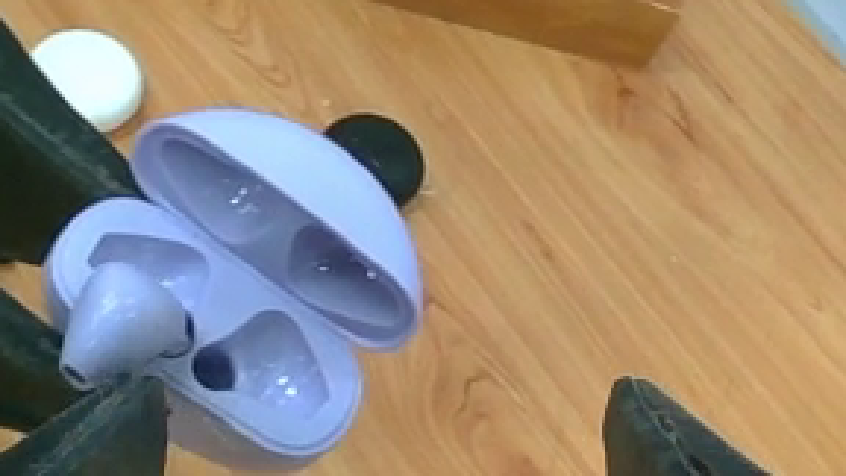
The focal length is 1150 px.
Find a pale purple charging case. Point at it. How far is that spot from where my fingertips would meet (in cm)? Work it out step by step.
Where the fingertips would meet: pixel (382, 407), depth ≈ 14.9 cm
Pale purple charging case: pixel (274, 236), depth ≈ 16.1 cm
Forward = object depth - fingertip depth = 16.1 - 14.9 = 1.2 cm
Right of the fingertips ≈ -1.6 cm
Down from the fingertips ≈ -2.2 cm
Total distance = √(forward² + right² + down²) = √(1.2² + (-1.6)² + (-2.2)²) = 3.0 cm
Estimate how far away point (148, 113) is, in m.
0.50
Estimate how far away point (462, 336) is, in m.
0.49
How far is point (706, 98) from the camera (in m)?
0.62
